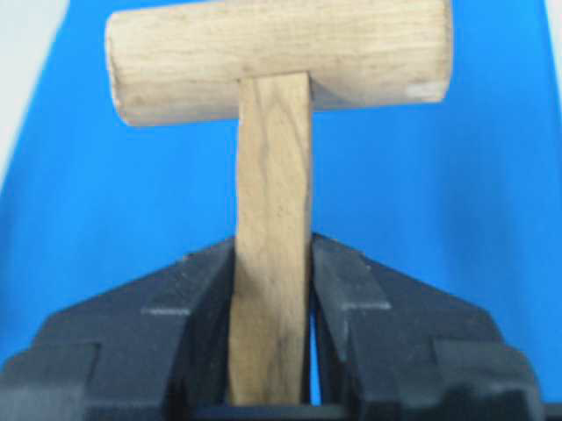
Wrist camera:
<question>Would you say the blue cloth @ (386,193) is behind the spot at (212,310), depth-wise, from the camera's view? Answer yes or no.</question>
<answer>yes</answer>
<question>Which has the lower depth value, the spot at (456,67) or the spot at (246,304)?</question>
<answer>the spot at (246,304)</answer>
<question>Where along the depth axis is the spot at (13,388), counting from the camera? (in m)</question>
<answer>0.068 meters</answer>
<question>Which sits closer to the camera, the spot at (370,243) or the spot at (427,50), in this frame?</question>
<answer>the spot at (427,50)</answer>
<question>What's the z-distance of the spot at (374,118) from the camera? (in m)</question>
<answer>0.285 meters</answer>
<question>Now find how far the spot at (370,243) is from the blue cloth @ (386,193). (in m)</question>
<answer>0.026 meters</answer>
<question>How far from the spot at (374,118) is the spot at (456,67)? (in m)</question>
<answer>0.050 meters</answer>
